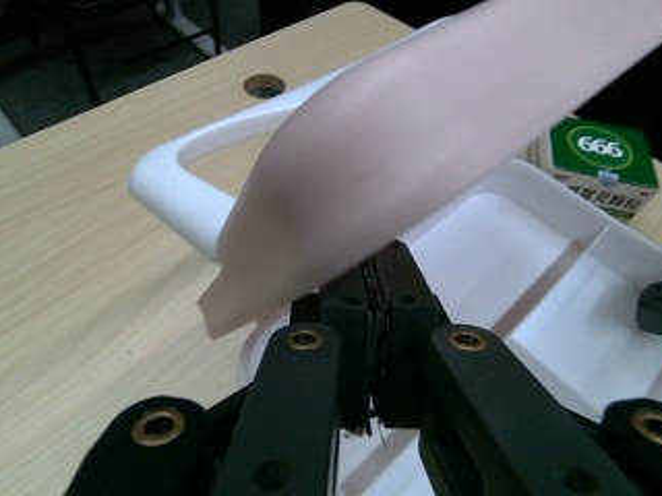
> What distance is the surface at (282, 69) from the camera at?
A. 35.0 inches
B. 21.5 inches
B. 21.5 inches
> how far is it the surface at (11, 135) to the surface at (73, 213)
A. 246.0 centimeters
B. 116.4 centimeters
B. 116.4 centimeters
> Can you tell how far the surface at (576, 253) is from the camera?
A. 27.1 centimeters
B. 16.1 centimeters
A. 27.1 centimeters
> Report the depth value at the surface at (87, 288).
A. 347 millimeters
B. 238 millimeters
A. 347 millimeters
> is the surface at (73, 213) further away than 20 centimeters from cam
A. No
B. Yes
B. Yes
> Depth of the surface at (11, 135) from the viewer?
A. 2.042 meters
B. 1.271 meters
B. 1.271 meters
